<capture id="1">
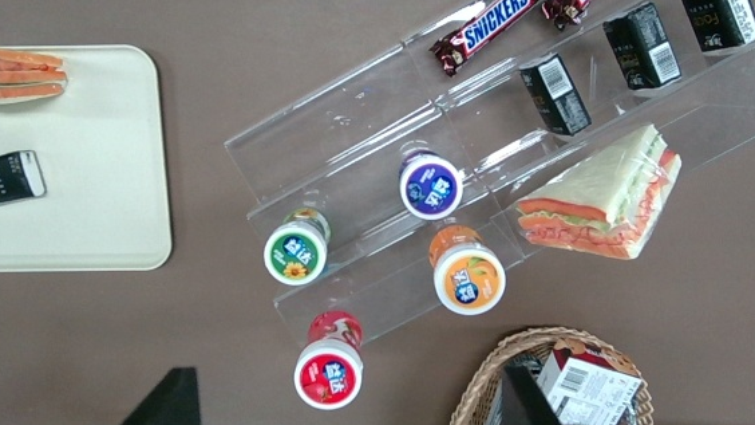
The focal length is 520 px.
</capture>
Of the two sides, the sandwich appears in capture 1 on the right.
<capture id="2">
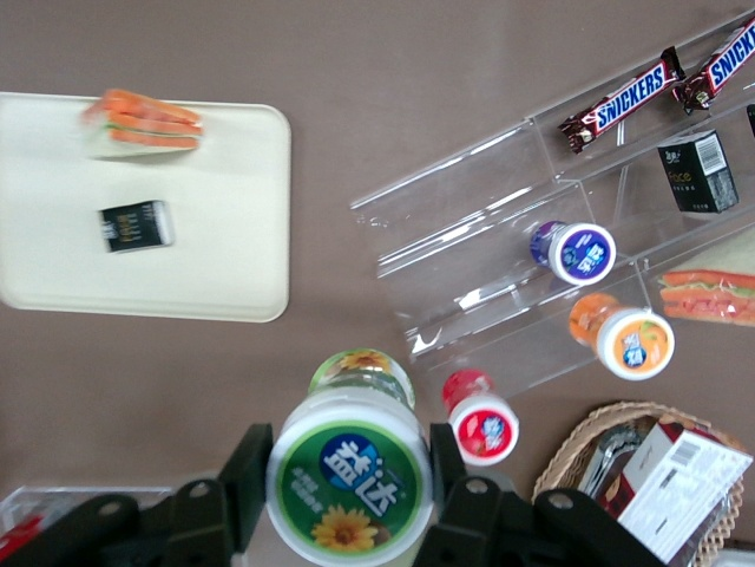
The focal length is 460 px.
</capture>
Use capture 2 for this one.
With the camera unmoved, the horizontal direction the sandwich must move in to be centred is right.
